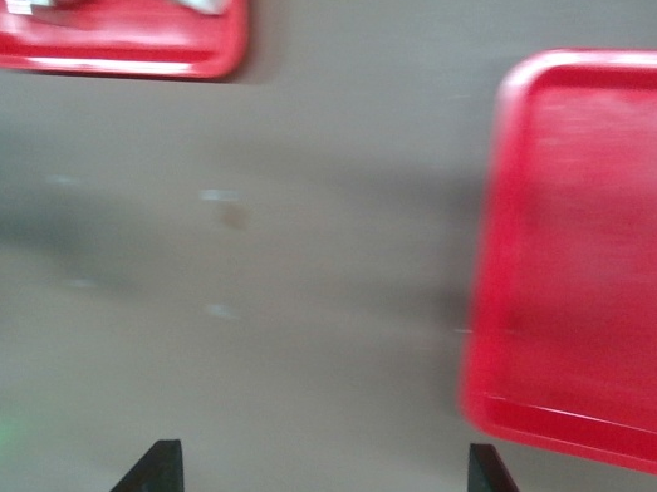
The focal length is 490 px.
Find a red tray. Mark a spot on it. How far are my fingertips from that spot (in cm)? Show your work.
Where the fingertips would meet: pixel (330, 453), depth ≈ 16.4 cm
Red tray: pixel (629, 262), depth ≈ 39.6 cm
Forward = object depth - fingertip depth = 39.6 - 16.4 = 23.2 cm
Right of the fingertips ≈ 23.0 cm
Down from the fingertips ≈ -7.1 cm
Distance = sqrt(forward^2 + right^2 + down^2) = sqrt(23.2^2 + 23.0^2 + (-7.1)^2) = 33.4 cm
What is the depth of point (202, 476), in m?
0.644
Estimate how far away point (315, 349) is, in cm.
52.4
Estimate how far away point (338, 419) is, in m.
0.543
